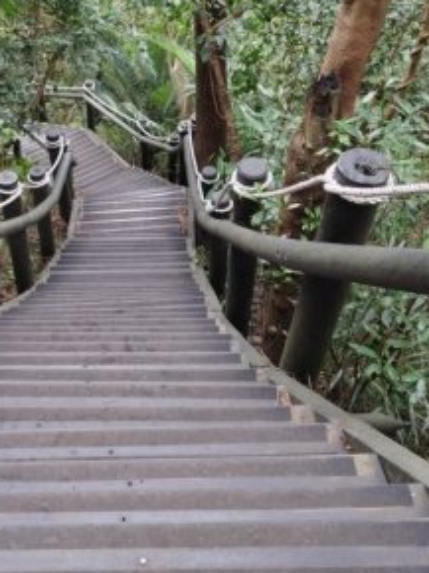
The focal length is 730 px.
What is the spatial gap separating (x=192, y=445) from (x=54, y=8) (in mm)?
5839

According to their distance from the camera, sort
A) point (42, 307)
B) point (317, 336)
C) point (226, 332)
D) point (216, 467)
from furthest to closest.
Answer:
1. point (42, 307)
2. point (226, 332)
3. point (317, 336)
4. point (216, 467)

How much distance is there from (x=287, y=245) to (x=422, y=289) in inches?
40.9

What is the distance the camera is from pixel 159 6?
6350 mm

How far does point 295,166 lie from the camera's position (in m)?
3.82

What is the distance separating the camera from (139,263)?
763 cm

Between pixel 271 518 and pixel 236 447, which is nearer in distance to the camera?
pixel 271 518

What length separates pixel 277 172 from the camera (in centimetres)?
477

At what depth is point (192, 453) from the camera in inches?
86.7

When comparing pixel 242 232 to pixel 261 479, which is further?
pixel 242 232

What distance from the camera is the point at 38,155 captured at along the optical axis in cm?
1271

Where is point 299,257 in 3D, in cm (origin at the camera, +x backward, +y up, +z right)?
(-242, 10, 28)

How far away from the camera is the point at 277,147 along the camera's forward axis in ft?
15.6

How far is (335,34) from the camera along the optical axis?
364cm

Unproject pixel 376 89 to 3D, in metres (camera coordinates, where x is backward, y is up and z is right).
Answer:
(-4.00, 1.08, 0.89)

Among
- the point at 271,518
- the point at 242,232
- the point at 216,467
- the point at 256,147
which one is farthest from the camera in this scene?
the point at 256,147

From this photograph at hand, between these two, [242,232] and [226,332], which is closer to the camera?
[242,232]

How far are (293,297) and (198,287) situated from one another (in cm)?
222

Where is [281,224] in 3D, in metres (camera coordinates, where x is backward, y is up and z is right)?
(-3.87, 0.33, 0.35)

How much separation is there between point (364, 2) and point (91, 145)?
1229 centimetres

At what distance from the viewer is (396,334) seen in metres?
3.29

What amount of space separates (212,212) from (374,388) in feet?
6.68

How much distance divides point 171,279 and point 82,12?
2.84 m
